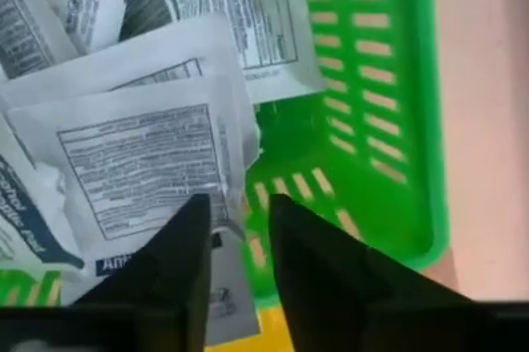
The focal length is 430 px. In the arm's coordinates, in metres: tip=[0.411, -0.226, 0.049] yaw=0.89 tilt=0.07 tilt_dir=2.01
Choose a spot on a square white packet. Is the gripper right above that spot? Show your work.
Square white packet: pixel (188, 51)
Where the gripper would land: (250, 220)
Gap right in the picture ~ -0.015 m
Gap up in the picture ~ 0.042 m
Picture right, in the arm's axes = (cos(yaw), sin(yaw)) = (cos(0.89), sin(0.89)) = (0.629, 0.777)
Picture up, in the arm's axes = (-sin(yaw), cos(yaw)) = (-0.777, 0.629)
Move = gap right * picture right + gap up * picture up = -0.015 * (0.629, 0.777) + 0.042 * (-0.777, 0.629) = (-0.042, 0.015) m
New position = tip + move = (0.411, -0.226) + (-0.042, 0.015) = (0.369, -0.211) m
Distance to move = sqrt((-0.042)**2 + 0.015**2) = 0.045 m
Lined up (within 0.02 m)? 0.045 >= 0.02, so no
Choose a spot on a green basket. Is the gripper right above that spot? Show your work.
Green basket: pixel (350, 158)
Where the gripper would land: (250, 220)
Gap right in the picture ~ 0.035 m
Gap up in the picture ~ 0.006 m
Picture right, in the arm's axes = (cos(yaw), sin(yaw)) = (cos(0.89), sin(0.89)) = (0.629, 0.777)
Picture up, in the arm's axes = (-sin(yaw), cos(yaw)) = (-0.777, 0.629)
Move = gap right * picture right + gap up * picture up = 0.035 * (0.629, 0.777) + 0.006 * (-0.777, 0.629) = (0.017, 0.031) m
New position = tip + move = (0.411, -0.226) + (0.017, 0.031) = (0.428, -0.195) m
Distance to move = sqrt(0.017**2 + 0.031**2) = 0.035 m
Lined up (within 0.02 m)? 0.035 >= 0.02, so no
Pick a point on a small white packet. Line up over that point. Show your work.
Small white packet: pixel (84, 0)
Where the gripper would land: (250, 220)
Gap right in the picture ~ -0.037 m
Gap up in the picture ~ 0.052 m
Picture right, in the arm's axes = (cos(yaw), sin(yaw)) = (cos(0.89), sin(0.89)) = (0.629, 0.777)
Picture up, in the arm's axes = (-sin(yaw), cos(yaw)) = (-0.777, 0.629)
Move = gap right * picture right + gap up * picture up = -0.037 * (0.629, 0.777) + 0.052 * (-0.777, 0.629) = (-0.064, 0.004) m
New position = tip + move = (0.411, -0.226) + (-0.064, 0.004) = (0.347, -0.222) m
Distance to move = sqrt((-0.064)**2 + 0.004**2) = 0.064 m
Lined up already (within 0.02 m)? 0.064 >= 0.02, so no
